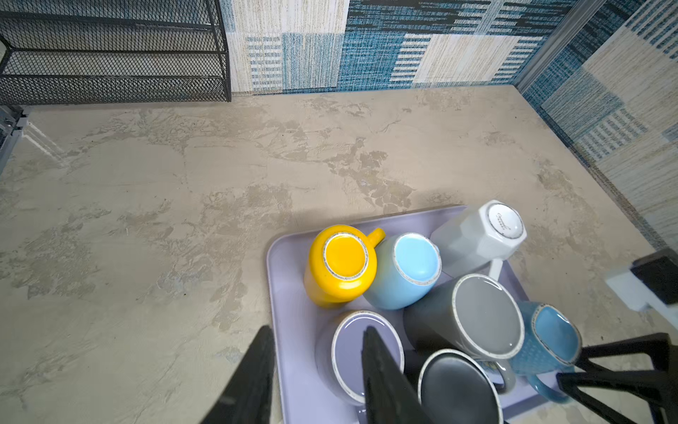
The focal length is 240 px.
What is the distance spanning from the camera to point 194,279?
32.6 centimetres

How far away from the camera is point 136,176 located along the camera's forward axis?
0.389 m

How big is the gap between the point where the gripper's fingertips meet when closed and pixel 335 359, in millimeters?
158

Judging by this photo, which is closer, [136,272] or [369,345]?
[369,345]

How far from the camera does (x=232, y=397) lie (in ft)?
0.206

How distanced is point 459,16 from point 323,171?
0.450 metres

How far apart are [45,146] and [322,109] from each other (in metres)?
0.488

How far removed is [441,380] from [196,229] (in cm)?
35.4

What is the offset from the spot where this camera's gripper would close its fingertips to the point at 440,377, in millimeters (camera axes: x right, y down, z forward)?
(109, 101, 129)

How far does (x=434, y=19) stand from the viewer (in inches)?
20.04

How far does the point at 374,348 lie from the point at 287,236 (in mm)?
291

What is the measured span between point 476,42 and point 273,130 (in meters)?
0.535

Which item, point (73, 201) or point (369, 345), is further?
point (73, 201)

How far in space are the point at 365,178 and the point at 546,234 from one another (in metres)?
0.351

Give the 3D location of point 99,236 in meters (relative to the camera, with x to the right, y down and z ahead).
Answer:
(-0.320, 0.042, 0.337)

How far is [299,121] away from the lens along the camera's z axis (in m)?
0.496

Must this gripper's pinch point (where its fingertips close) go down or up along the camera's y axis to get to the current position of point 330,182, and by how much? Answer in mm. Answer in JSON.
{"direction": "up", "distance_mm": 90}

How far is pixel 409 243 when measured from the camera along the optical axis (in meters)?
0.276

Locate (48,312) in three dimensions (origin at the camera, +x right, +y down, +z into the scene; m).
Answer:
(-0.336, 0.123, 0.288)

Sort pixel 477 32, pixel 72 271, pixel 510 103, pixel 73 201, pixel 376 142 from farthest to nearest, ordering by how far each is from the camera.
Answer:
1. pixel 510 103
2. pixel 477 32
3. pixel 376 142
4. pixel 73 201
5. pixel 72 271

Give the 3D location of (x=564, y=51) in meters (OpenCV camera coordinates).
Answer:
(0.612, -0.364, 0.604)

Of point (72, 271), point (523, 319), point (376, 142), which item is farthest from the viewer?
point (376, 142)

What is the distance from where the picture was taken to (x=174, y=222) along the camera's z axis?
1.181 ft

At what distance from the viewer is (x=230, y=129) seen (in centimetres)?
46.1

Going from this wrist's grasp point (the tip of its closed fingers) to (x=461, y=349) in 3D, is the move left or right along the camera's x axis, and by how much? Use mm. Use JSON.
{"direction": "right", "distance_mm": 134}

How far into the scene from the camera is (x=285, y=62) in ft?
1.659

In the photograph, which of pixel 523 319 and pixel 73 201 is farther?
pixel 73 201
